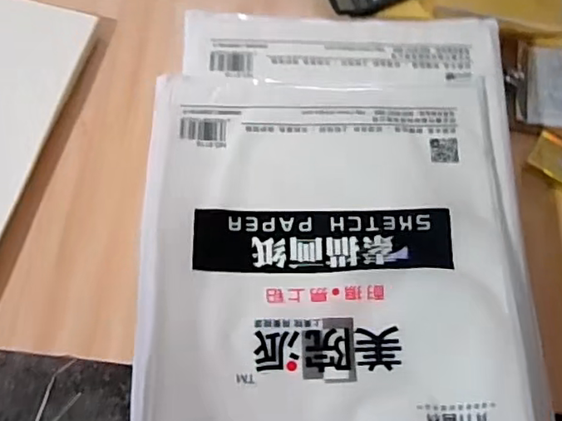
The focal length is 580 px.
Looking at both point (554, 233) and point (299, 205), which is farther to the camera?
point (554, 233)

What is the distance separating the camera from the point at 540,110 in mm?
811

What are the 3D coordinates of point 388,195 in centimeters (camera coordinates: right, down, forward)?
(12.5, -1.6, 66.6)

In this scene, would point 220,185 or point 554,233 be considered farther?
point 554,233

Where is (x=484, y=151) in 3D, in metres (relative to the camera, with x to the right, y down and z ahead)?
(0.241, -0.068, 0.684)

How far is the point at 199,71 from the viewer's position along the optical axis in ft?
2.391

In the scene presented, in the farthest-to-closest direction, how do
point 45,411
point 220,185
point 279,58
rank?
point 45,411, point 279,58, point 220,185

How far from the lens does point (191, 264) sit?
24.49 inches

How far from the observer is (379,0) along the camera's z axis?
2.791 feet

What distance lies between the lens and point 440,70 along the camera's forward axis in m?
0.737

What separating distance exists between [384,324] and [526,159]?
1.123ft

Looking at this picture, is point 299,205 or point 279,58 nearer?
point 299,205

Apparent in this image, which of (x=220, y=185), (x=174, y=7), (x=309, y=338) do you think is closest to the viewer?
(x=309, y=338)

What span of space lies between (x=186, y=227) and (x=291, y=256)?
0.118 m

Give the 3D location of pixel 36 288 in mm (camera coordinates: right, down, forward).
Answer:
(-303, 99, 730)

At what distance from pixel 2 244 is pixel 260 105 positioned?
1.203 ft

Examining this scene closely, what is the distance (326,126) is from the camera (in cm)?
69.7

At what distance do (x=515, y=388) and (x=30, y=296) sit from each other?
56.7cm

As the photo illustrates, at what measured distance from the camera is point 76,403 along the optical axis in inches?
57.23

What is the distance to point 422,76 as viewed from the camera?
0.733 m

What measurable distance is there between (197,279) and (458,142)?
344mm

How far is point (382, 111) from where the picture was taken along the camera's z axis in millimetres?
707

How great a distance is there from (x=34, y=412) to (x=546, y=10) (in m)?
1.406
